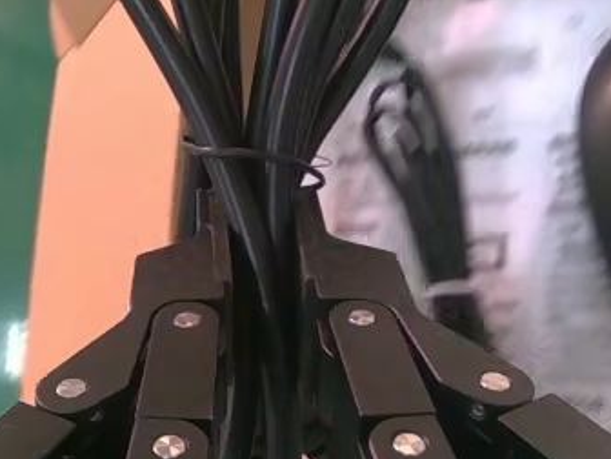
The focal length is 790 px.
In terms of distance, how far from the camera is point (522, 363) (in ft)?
0.777

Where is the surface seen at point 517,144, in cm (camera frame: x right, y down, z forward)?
(6.3, -2.6, 24.8)

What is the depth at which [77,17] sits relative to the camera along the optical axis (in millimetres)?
390

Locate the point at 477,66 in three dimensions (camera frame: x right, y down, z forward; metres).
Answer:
(0.054, -0.052, 0.259)

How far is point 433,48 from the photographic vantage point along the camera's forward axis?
26.8 centimetres

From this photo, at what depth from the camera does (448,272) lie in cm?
25.0

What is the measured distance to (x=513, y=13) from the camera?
0.257 metres

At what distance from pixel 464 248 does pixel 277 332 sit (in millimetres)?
121

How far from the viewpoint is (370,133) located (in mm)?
272

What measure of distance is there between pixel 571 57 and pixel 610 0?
1.9cm

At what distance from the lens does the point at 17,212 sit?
152.1cm

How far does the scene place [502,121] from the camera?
252 millimetres

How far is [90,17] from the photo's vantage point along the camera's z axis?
0.387m

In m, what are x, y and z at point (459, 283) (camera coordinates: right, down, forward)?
(0.046, 0.016, 0.249)
